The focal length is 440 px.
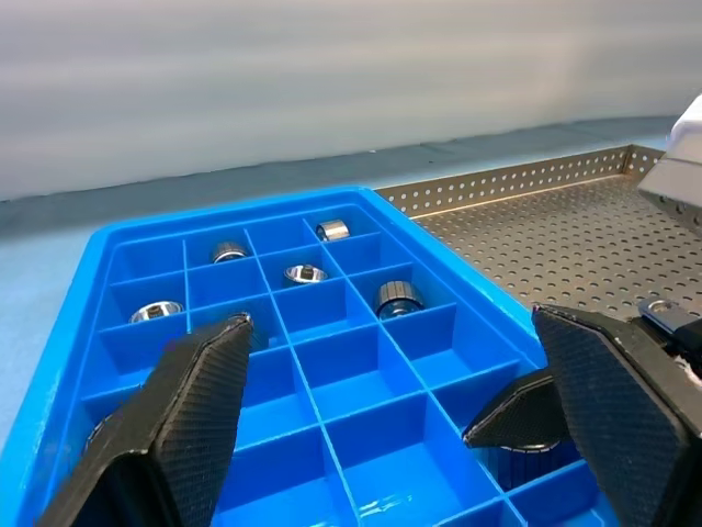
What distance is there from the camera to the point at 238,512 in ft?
0.602

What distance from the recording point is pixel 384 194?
447 millimetres

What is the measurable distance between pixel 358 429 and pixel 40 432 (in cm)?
12.4

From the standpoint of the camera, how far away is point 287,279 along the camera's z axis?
0.991ft

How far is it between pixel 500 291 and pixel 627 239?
243mm

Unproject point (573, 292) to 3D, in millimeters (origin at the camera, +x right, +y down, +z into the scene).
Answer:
(165, 19, 327)

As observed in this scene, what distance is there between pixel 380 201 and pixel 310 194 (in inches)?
2.42

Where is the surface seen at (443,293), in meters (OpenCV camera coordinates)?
(0.054, 0.016, 0.267)

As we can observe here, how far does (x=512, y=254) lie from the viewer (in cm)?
38.0

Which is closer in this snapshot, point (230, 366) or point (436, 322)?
point (230, 366)

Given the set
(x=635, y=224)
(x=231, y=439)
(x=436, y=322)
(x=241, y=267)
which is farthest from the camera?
(x=635, y=224)

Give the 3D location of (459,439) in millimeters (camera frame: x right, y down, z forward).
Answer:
(42, 70, 174)

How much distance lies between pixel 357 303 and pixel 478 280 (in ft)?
0.247

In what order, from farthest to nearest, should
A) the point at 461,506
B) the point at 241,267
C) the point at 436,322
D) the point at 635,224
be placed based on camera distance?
the point at 635,224 > the point at 241,267 > the point at 436,322 > the point at 461,506

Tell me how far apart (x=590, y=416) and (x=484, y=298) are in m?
0.155

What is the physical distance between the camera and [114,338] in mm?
241

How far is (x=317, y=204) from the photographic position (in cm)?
37.8

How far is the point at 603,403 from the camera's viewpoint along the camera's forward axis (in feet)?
0.251

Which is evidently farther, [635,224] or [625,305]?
[635,224]

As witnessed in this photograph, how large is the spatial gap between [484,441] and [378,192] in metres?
0.312

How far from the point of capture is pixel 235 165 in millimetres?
614

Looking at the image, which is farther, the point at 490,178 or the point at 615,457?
the point at 490,178

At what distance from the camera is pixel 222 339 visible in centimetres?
8.5
